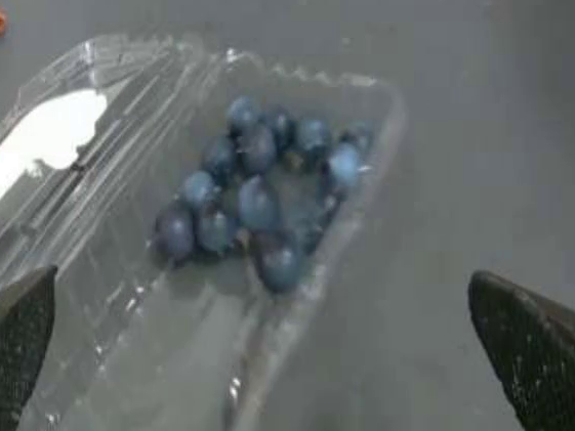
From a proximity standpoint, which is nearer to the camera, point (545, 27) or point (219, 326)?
point (219, 326)

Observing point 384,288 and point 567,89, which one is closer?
point 384,288

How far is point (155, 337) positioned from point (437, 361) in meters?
0.111

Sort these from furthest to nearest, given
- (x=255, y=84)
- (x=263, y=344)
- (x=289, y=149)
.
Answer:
(x=255, y=84) > (x=289, y=149) > (x=263, y=344)

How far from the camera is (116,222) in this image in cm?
23.4

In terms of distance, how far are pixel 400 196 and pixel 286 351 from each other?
91mm

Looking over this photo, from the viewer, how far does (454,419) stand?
0.183 metres

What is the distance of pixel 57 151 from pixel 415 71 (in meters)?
0.213

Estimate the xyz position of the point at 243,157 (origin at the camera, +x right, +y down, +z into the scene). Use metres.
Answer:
(-0.022, -0.020, 0.237)

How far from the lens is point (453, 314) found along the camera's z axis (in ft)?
0.691

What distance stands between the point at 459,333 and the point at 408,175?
0.076 metres

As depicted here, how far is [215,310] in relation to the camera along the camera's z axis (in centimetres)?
20.7

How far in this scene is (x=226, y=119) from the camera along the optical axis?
28.7 centimetres

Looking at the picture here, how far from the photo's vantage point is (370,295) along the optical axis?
21.5 centimetres

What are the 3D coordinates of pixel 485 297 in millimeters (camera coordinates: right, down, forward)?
(45, 14, 119)

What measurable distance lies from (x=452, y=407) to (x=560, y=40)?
23.7 centimetres

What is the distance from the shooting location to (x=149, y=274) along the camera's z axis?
21.7 centimetres

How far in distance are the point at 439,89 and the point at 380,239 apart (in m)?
0.108

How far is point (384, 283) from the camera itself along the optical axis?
219 millimetres

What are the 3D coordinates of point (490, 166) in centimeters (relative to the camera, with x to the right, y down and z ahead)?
(10.1, -1.8, 26.7)

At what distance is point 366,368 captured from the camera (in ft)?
0.635

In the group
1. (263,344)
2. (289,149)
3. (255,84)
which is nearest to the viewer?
(263,344)

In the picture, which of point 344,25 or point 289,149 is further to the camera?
point 344,25
